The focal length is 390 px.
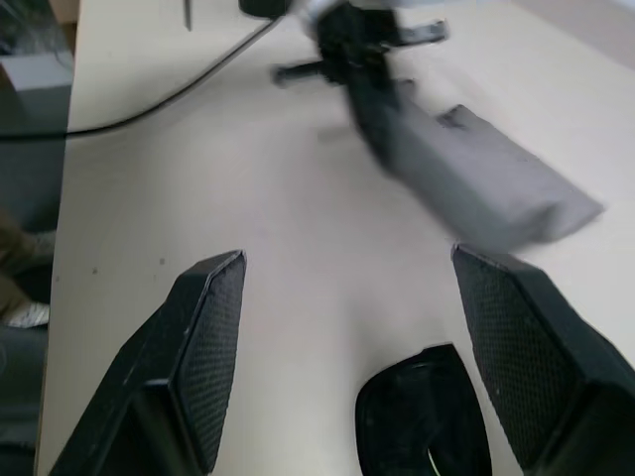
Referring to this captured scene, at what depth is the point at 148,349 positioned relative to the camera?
6.1cm

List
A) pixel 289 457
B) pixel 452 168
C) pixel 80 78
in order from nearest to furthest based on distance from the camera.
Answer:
pixel 289 457 < pixel 452 168 < pixel 80 78

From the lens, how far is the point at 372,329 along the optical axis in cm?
19.8

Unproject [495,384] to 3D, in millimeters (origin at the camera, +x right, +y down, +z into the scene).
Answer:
(38, 30, 79)

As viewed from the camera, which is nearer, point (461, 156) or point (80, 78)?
point (461, 156)

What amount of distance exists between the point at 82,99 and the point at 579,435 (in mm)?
381

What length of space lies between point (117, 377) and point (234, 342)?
0.110 feet

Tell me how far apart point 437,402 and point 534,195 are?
0.447ft

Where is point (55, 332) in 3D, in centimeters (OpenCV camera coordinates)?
(-13.0, 4.9, 19.4)

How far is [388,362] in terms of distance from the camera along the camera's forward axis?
189 millimetres

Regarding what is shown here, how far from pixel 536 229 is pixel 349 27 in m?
0.175

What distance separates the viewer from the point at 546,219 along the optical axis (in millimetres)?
233

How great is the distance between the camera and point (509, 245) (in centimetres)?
23.2

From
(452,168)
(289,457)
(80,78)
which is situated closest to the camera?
(289,457)

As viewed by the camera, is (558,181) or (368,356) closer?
(368,356)

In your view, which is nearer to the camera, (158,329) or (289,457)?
(158,329)

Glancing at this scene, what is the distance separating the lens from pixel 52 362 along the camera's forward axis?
185 millimetres

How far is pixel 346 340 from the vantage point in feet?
0.639

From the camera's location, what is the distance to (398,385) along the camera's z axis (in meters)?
0.175

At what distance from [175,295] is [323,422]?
0.126 m

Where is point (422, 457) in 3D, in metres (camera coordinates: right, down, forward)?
(0.045, 0.091, 0.158)

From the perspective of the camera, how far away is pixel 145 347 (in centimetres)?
6.2
